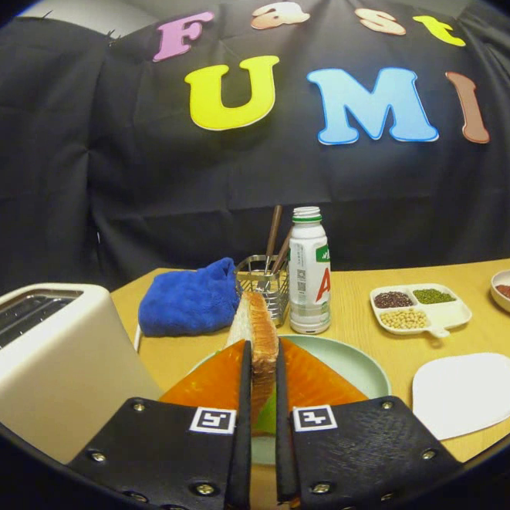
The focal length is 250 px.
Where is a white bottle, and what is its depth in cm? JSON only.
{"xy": [307, 244], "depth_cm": 32.5}
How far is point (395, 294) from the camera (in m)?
0.413
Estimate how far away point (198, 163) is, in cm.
73.3
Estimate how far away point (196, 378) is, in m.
0.092
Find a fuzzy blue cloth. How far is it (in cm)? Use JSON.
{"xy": [190, 300], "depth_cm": 37.4}
